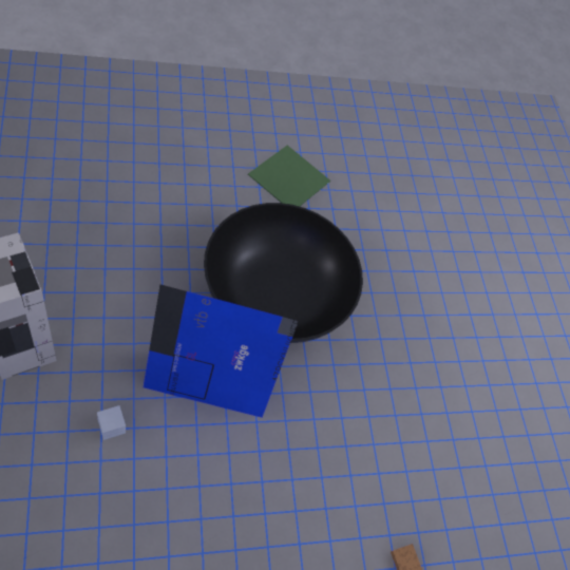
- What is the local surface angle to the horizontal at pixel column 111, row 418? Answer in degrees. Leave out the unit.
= 0
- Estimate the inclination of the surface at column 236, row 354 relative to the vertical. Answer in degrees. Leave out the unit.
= 15
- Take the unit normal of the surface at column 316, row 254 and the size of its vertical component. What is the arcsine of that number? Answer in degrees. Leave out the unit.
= 47
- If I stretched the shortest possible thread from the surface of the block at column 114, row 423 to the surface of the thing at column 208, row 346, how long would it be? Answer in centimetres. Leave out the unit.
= 4
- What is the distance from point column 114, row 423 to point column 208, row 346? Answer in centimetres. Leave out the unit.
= 12
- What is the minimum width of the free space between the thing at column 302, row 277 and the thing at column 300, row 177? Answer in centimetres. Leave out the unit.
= 5
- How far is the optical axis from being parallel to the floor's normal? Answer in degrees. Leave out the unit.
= 33
